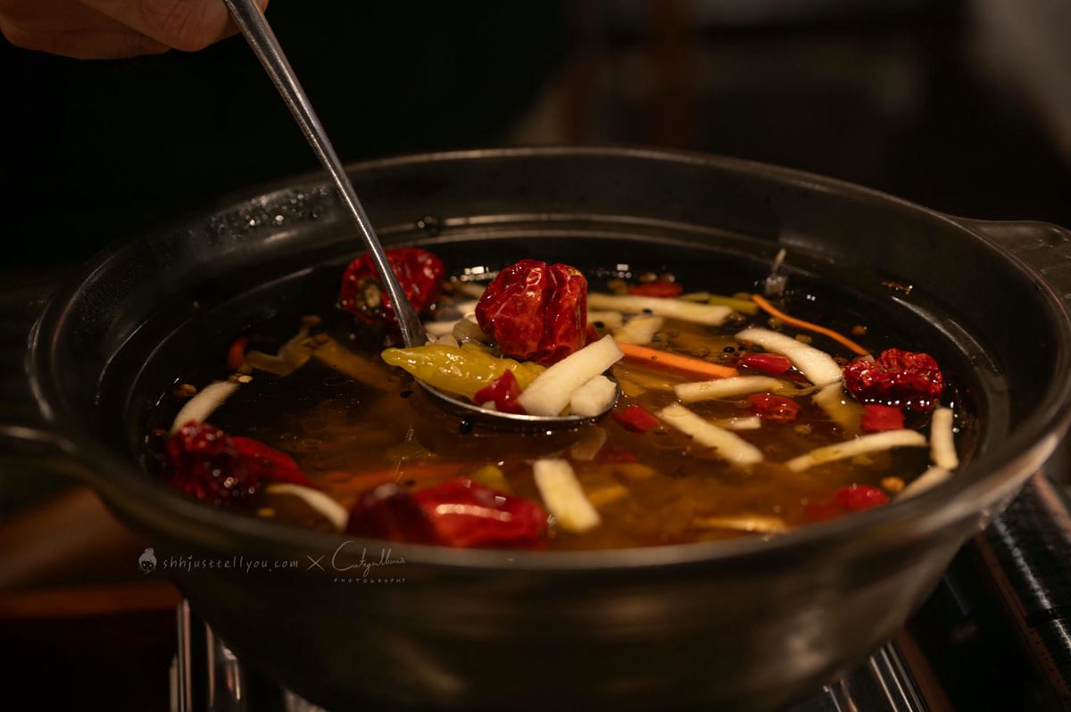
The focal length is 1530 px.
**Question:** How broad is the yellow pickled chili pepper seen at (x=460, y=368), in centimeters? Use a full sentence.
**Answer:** The breadth of the yellow pickled chili pepper seen at (x=460, y=368) is about 1.4 cm.

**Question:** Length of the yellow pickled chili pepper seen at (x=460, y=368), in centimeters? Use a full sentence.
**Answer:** The longest visible dimension of the yellow pickled chili pepper seen at (x=460, y=368) is 4.8 cm.

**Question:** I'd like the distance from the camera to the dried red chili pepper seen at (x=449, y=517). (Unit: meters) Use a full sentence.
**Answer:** The dried red chili pepper seen at (x=449, y=517) sits 0.369 m from the camera.

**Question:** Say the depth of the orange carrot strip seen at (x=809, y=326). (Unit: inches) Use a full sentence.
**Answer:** Measured from the camera, the orange carrot strip seen at (x=809, y=326) is 18.8 in away.

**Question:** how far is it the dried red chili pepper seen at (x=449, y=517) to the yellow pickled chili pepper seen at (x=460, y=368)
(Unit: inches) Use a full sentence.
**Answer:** Measured point to point, the dried red chili pepper seen at (x=449, y=517) and the yellow pickled chili pepper seen at (x=460, y=368) are 3.0 in apart.

